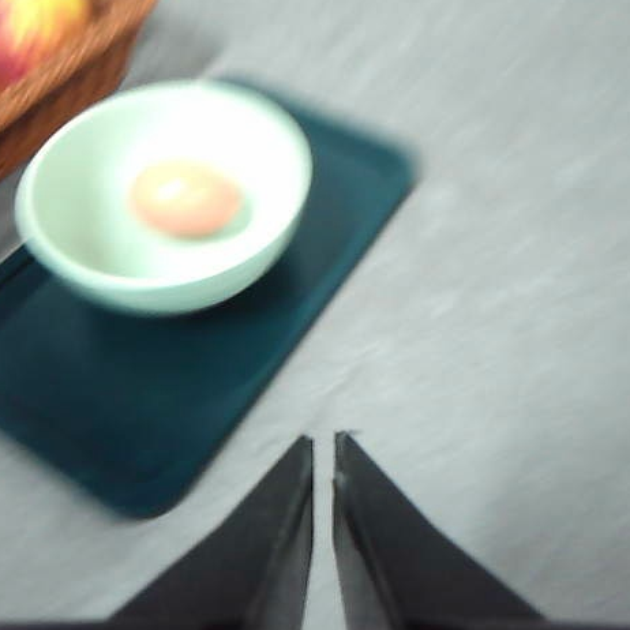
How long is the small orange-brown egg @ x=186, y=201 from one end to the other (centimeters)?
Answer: Roughly 6.0 centimeters.
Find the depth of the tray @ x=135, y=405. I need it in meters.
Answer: The camera is 0.295 meters from the tray @ x=135, y=405.
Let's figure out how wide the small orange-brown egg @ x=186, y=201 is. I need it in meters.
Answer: Around 0.040 meters across.
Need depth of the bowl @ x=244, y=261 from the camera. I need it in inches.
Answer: Depth: 10.8 inches.
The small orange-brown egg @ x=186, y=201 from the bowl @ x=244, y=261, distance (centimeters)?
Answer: The distance is about 6.4 centimeters.
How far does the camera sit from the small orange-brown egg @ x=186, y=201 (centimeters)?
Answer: Somewhere near 31.7 centimeters.
